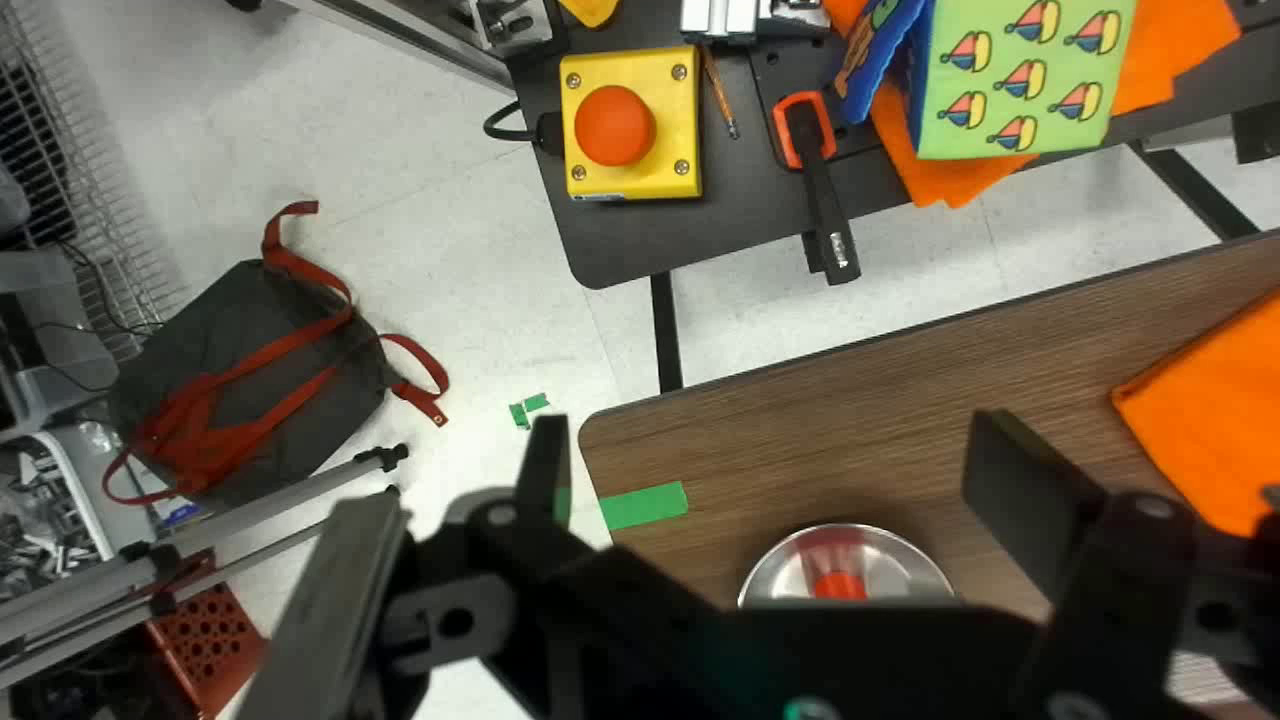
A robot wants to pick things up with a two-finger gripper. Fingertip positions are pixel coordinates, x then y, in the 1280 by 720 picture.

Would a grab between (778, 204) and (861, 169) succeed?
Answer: Yes

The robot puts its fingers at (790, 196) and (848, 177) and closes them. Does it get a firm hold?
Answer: Yes

